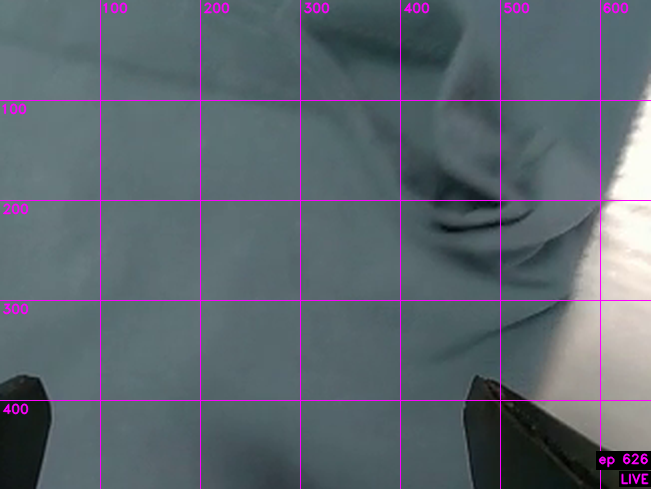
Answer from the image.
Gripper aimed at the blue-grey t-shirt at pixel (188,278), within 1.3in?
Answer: no
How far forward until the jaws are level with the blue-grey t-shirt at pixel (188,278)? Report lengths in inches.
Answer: 3.4in
